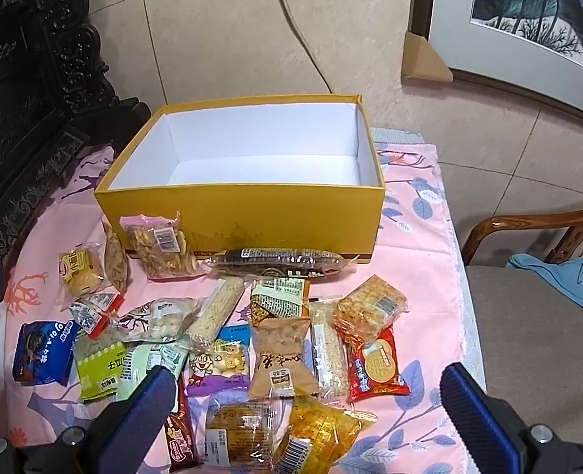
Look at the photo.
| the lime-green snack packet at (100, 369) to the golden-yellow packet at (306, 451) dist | 23.9 centimeters |
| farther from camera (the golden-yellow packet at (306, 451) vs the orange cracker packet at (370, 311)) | the orange cracker packet |
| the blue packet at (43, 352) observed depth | 28.1 centimeters |
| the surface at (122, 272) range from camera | 35.3 centimeters |
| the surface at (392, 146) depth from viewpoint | 56.2 centimeters |
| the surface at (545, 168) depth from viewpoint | 59.0 centimeters |
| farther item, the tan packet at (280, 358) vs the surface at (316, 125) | the surface at (316, 125) |
